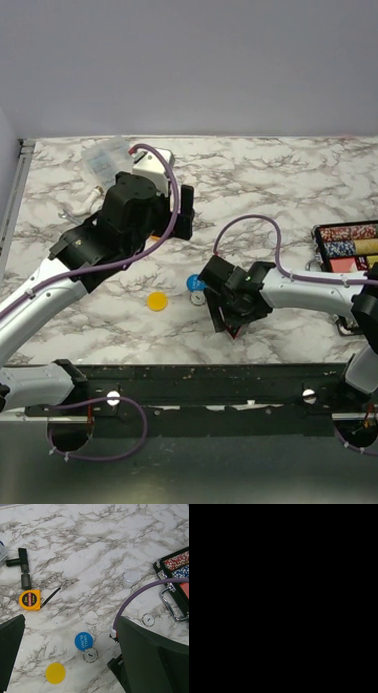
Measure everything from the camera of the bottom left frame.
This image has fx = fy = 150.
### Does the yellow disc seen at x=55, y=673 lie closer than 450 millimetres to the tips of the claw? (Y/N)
Y

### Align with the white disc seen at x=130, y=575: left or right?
right

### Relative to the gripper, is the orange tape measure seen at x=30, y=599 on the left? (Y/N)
Y

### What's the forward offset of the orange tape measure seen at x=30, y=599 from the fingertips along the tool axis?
188 millimetres

